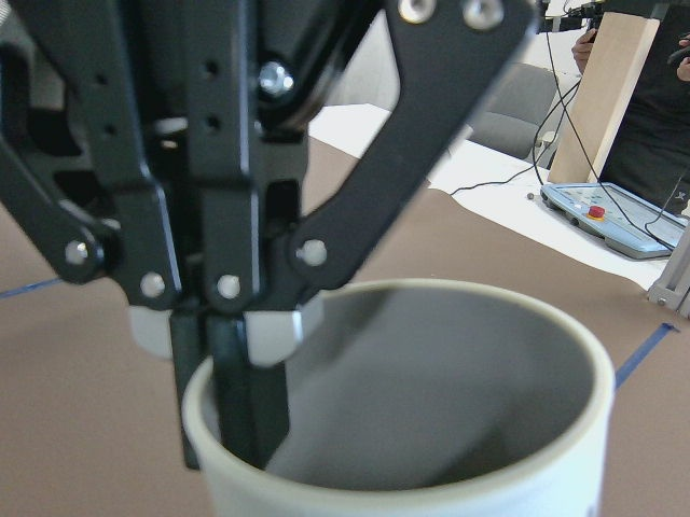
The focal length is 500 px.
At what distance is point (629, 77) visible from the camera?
1094 millimetres

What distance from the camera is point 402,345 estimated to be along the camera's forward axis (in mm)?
160

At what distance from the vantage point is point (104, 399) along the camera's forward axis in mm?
359

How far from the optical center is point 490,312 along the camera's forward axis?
147mm

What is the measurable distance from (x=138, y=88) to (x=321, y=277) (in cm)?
5.2

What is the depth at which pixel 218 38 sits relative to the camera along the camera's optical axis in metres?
0.088

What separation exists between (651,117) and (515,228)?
0.663 m

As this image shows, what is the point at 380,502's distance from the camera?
0.080 meters

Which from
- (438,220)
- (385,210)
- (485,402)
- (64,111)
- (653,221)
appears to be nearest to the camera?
(385,210)

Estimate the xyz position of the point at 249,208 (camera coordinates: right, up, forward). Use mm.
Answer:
(-19, 10, 98)

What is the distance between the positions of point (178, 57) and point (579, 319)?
20.86 inches

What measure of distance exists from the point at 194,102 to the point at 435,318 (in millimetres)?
97

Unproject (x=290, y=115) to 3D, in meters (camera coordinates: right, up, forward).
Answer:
(-0.011, 0.028, 0.098)

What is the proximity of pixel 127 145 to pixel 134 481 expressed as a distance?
10.87 inches

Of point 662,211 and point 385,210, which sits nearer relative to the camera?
point 385,210

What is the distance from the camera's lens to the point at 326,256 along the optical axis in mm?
98

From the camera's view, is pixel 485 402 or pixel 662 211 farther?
pixel 662 211

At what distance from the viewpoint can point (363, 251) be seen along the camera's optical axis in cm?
9.5

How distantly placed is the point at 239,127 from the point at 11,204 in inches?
2.28

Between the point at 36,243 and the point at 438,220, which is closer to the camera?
the point at 36,243

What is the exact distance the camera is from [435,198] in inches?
30.80

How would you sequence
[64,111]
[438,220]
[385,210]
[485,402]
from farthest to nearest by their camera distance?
[438,220] > [485,402] > [64,111] > [385,210]

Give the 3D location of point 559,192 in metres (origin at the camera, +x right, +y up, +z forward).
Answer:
(0.468, 0.142, 1.097)
